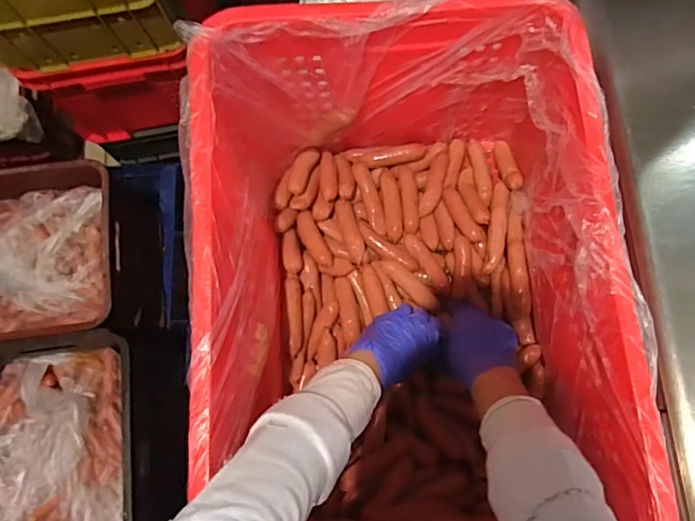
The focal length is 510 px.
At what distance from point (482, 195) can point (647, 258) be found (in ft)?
0.884

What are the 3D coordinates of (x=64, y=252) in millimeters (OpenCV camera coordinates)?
(-588, -12, 1178)

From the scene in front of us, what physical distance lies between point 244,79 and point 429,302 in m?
0.322

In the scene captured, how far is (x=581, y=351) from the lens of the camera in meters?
0.444

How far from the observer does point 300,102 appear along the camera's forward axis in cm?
58.9

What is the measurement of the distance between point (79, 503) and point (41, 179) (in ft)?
2.366

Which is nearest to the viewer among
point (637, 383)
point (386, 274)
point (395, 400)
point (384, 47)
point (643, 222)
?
point (637, 383)

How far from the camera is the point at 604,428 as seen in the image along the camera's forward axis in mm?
416

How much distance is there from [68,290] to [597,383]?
1088 millimetres

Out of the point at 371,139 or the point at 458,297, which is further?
the point at 371,139

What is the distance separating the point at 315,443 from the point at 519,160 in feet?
1.563

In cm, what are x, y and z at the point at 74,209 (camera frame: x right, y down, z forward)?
(-58.3, -10.6, 121.6)

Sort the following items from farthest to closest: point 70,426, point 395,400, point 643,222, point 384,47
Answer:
point 70,426 > point 395,400 > point 384,47 > point 643,222

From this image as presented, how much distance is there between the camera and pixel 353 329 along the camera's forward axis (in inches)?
23.64

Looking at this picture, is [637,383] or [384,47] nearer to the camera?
[637,383]

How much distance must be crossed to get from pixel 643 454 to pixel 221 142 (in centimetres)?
43.6

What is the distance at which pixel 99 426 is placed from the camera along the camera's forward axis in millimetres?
1103

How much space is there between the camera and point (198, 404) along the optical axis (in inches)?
15.76

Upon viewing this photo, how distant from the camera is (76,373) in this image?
3.819ft

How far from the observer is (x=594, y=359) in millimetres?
419

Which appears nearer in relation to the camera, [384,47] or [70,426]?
[384,47]

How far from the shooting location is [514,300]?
0.596 m

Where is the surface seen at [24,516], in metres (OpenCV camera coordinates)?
(-0.606, 0.494, 1.045)
